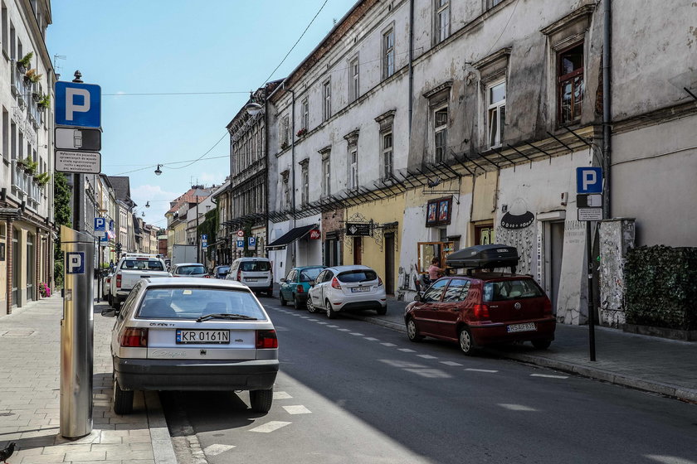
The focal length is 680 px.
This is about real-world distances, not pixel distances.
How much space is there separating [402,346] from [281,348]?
2446 millimetres

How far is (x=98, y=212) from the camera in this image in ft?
247

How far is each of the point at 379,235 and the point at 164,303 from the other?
20.9 metres

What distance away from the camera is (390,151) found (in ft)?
88.6

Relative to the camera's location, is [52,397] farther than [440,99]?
No

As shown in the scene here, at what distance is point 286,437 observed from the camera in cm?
626

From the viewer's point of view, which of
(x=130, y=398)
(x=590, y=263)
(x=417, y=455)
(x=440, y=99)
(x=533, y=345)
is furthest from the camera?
(x=440, y=99)

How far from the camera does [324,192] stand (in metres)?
35.1

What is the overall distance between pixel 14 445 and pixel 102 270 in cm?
2724

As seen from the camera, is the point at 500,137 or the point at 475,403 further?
the point at 500,137

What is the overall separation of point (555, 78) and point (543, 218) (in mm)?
3529

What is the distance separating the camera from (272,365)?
6973mm

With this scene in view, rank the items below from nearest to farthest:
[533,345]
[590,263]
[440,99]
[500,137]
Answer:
[590,263] → [533,345] → [500,137] → [440,99]

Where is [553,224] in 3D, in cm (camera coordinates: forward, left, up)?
(1733, -520, 20)

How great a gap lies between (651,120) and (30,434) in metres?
12.8

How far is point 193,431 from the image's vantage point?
258 inches

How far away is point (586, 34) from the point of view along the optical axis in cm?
1588

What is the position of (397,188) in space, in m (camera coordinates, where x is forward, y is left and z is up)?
(25.83, -1.84, 1.65)

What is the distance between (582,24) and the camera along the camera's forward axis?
15.9m

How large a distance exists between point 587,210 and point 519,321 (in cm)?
234

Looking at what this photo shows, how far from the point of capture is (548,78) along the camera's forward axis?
17219mm

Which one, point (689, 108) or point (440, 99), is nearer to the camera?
point (689, 108)

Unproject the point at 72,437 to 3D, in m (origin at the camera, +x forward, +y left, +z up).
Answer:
(5.85, 2.37, -1.76)
